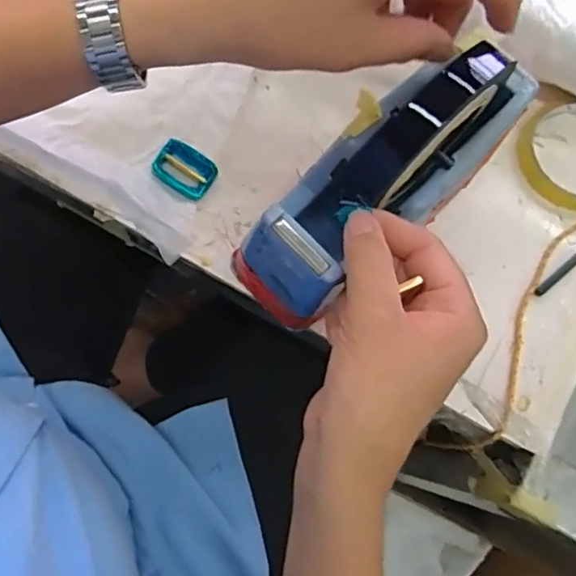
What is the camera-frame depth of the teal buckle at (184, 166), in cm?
41.6
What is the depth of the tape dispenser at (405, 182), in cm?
35.4
